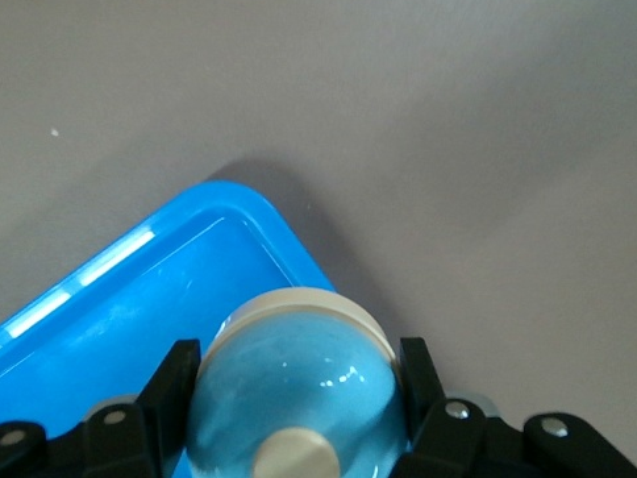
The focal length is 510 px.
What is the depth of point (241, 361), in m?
0.127
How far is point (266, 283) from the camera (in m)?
0.304
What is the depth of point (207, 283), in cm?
30.5
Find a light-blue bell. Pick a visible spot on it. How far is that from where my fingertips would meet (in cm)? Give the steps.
Where the fingertips would meet: at (298, 360), depth ≈ 16.4 cm
Light-blue bell: at (298, 404), depth ≈ 11.9 cm
Forward = object depth − fingertip depth = 11.9 − 16.4 = -4.5 cm
Right of the fingertips ≈ 0.3 cm
Down from the fingertips ≈ -0.6 cm
Straight-line distance = √(forward² + right² + down²) = √((-4.5)² + 0.3² + (-0.6)²) = 4.5 cm
